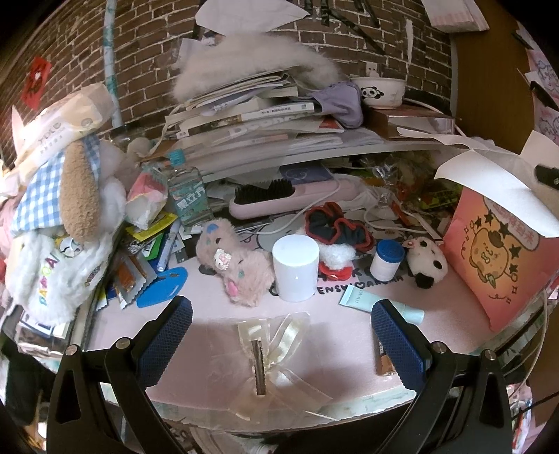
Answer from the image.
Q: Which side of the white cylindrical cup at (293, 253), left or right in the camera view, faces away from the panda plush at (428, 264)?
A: left
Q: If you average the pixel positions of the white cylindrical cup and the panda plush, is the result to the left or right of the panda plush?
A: left
